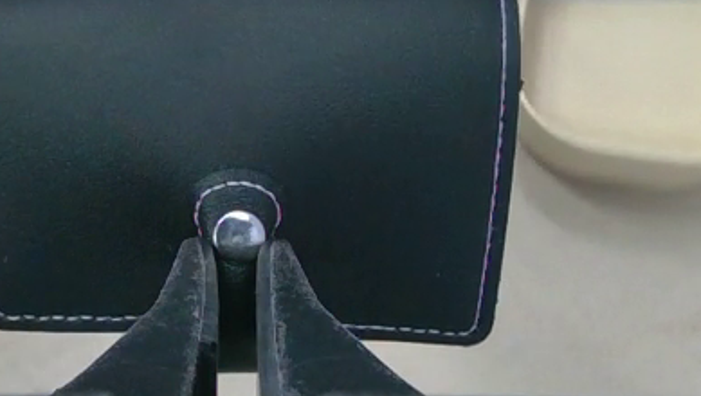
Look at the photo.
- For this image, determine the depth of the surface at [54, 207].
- Estimated at 0.144 m.
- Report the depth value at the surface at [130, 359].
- Close to 0.087 m.
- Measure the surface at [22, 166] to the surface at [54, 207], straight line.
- I'd say 0.010 m.
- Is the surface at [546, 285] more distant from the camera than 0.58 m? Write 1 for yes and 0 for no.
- 0
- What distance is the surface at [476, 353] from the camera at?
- The surface at [476, 353] sits about 0.336 m away.
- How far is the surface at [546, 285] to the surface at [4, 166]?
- The distance is about 0.251 m.
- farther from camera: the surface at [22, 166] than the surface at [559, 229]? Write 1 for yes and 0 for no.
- 0
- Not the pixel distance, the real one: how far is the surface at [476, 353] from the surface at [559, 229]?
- Roughly 0.064 m in a straight line.
